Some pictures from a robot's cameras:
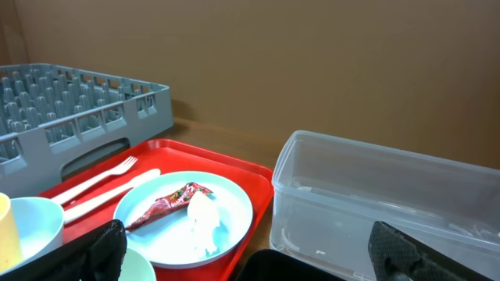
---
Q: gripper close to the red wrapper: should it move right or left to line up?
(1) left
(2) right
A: 1
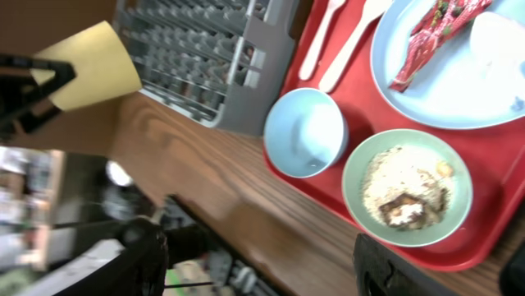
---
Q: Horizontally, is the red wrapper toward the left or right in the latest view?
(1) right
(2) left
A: 1
